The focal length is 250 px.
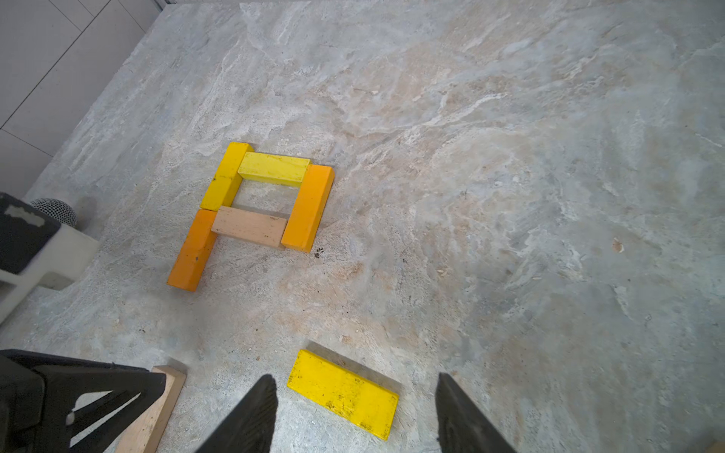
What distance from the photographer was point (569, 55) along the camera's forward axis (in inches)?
11.16

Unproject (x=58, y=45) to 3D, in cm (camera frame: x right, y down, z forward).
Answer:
(-53.6, -33.3, 46.7)

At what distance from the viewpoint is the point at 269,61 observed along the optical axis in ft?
1.31

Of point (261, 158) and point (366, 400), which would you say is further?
point (261, 158)

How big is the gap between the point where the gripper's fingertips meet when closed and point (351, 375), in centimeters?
12.9

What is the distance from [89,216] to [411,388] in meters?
0.48

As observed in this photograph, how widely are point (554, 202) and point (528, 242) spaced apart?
4.6 centimetres

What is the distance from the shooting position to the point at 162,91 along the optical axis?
438 mm

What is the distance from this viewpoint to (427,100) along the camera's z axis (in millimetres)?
306

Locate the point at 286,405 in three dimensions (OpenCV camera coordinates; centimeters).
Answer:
(-5.8, 13.8, 22.9)

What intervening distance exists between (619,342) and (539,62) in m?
0.28

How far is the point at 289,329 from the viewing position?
25.0 centimetres

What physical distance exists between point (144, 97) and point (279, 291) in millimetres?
439

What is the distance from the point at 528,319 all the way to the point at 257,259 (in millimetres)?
265

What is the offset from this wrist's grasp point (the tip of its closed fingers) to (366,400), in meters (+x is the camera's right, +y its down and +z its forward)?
(0.012, 0.069, 0.108)

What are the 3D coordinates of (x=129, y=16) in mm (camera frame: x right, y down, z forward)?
(-475, -448, 546)

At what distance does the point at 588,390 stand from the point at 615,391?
17 millimetres

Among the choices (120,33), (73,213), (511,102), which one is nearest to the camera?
(511,102)

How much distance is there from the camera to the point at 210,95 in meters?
0.40

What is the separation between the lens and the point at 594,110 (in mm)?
256

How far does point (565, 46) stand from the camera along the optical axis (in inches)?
11.38

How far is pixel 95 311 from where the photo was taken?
30.9cm

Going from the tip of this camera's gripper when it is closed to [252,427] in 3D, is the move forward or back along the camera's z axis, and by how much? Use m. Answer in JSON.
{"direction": "back", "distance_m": 0.022}

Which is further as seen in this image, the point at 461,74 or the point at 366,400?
the point at 461,74

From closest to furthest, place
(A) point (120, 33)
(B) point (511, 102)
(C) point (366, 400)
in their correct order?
(C) point (366, 400)
(B) point (511, 102)
(A) point (120, 33)

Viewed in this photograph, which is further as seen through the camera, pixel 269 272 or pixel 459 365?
pixel 269 272

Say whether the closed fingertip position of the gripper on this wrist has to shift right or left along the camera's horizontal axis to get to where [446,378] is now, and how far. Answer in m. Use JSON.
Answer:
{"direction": "right", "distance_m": 0.033}
